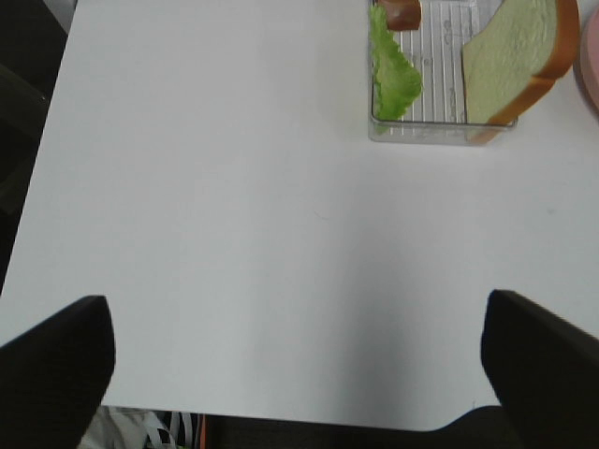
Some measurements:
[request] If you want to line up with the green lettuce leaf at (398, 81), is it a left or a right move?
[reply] Right
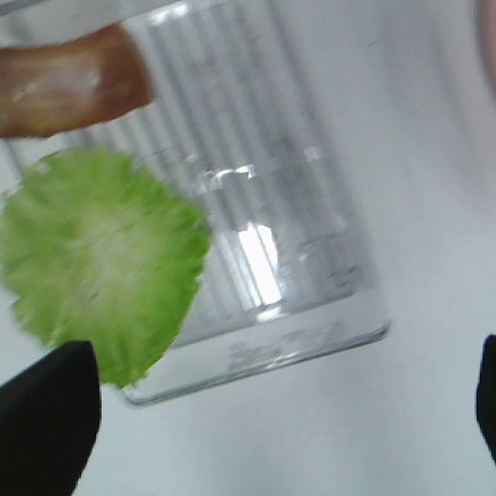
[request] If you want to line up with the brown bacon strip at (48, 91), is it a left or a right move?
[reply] Left
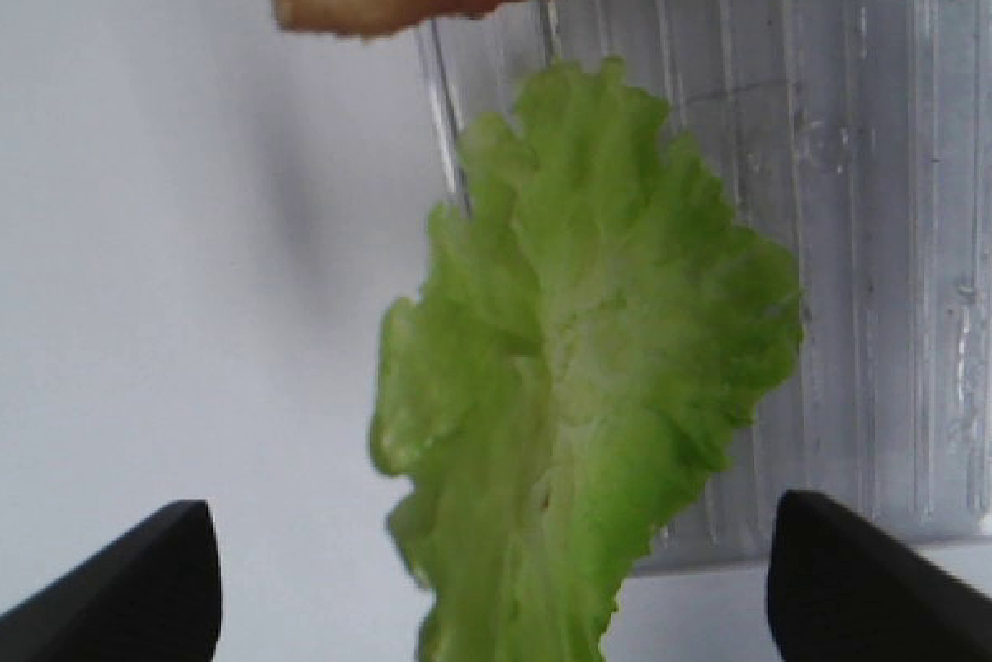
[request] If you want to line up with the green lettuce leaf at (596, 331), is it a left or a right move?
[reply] Right
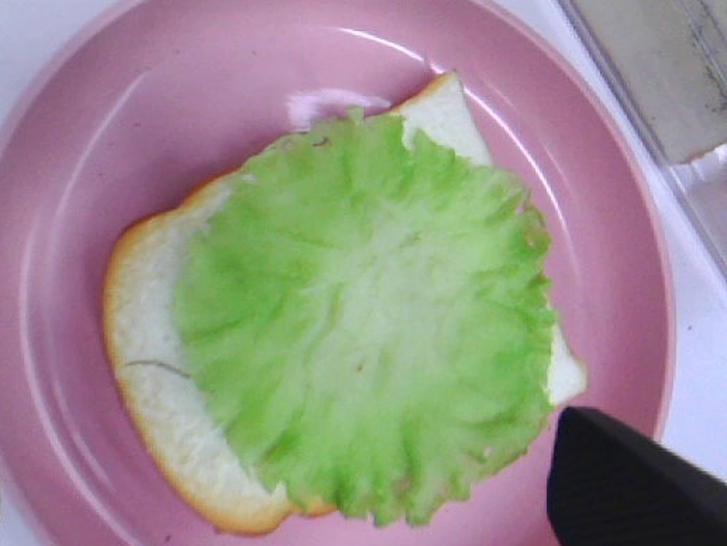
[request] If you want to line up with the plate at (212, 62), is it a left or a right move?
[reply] Left
